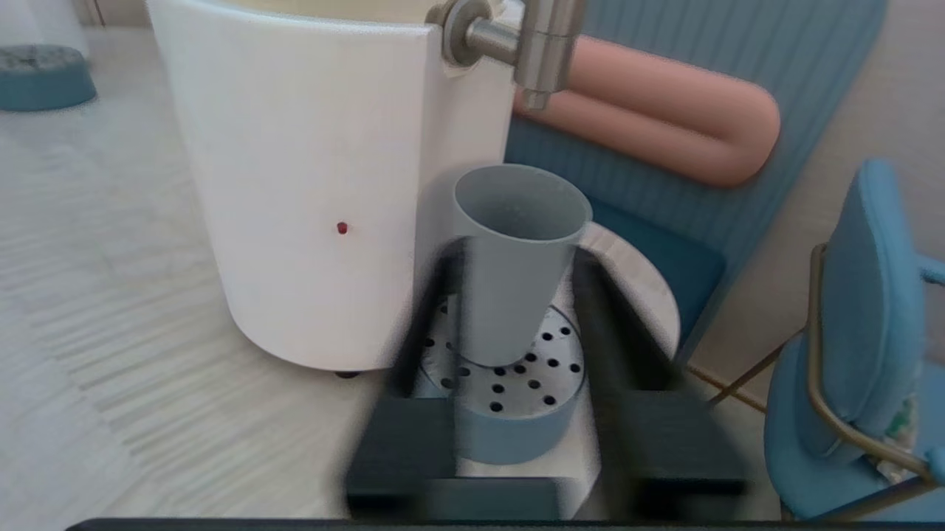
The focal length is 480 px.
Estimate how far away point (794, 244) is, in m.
1.046
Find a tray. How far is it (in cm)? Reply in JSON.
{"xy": [517, 384], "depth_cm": 29.9}
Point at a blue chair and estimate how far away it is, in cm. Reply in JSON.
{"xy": [871, 332], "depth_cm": 55.9}
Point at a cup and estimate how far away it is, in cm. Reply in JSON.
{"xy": [517, 259], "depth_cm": 24.2}
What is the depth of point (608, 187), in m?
1.228
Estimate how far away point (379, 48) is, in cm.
21.4
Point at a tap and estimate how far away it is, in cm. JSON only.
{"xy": [543, 51], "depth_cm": 20.9}
